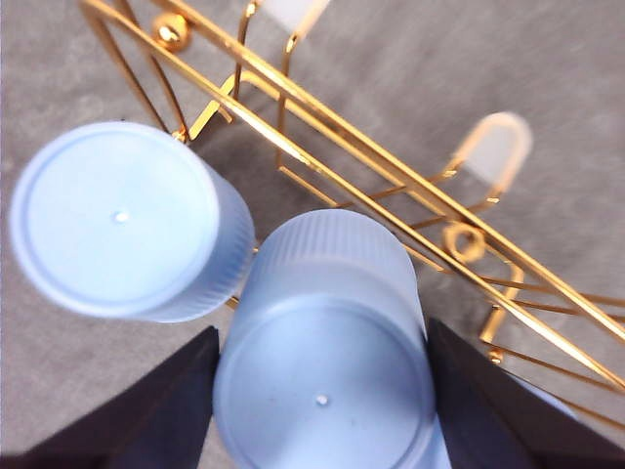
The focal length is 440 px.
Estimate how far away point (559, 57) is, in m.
0.309
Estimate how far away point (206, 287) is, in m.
0.140
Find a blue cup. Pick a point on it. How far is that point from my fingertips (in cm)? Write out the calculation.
Where the fingertips would meet: at (323, 338), depth ~ 12.3 cm
Blue cup: at (324, 380), depth ~ 10.8 cm
Forward = object depth - fingertip depth = 10.8 - 12.3 = -1.5 cm
Right of the fingertips ~ 0.0 cm
Down from the fingertips ~ 0.7 cm
Straight-line distance = sqrt(forward**2 + right**2 + down**2) = sqrt((-1.5)**2 + 0.0**2 + 0.7**2) = 1.7 cm
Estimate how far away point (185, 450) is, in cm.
9.8
